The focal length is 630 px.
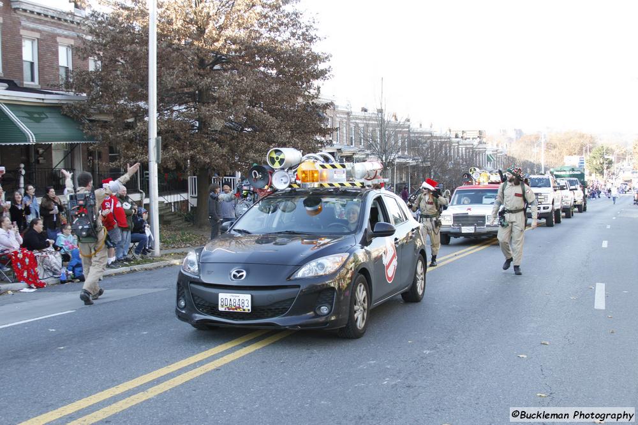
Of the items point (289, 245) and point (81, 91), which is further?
point (81, 91)

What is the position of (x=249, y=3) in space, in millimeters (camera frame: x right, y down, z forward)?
(-2224, -6723, 20234)

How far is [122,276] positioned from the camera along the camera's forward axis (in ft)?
42.2

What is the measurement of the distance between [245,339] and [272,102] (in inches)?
628

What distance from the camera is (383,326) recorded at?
725 centimetres

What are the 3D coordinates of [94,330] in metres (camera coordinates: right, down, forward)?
(-2.61, 1.37, 7.31)

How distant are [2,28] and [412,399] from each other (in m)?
21.9

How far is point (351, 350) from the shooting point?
613 cm

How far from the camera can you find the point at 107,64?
20375 millimetres

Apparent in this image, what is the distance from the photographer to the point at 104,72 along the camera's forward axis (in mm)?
20141

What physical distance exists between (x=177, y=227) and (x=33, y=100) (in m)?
6.64

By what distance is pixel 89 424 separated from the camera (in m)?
4.25

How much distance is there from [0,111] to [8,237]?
7776mm

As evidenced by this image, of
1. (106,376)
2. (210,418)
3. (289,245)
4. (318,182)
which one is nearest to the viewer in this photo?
(210,418)

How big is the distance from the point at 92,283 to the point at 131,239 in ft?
20.1

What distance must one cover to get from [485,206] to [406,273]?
33.6 ft

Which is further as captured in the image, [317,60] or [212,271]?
[317,60]

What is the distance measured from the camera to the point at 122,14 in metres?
20.4

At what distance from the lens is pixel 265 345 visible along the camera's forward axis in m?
6.24

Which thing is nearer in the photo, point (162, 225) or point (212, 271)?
point (212, 271)

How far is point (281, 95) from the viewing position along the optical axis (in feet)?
69.9

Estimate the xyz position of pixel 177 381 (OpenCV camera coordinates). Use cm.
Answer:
(-115, 139, 514)

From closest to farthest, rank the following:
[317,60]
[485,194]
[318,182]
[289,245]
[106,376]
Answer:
1. [106,376]
2. [289,245]
3. [318,182]
4. [485,194]
5. [317,60]
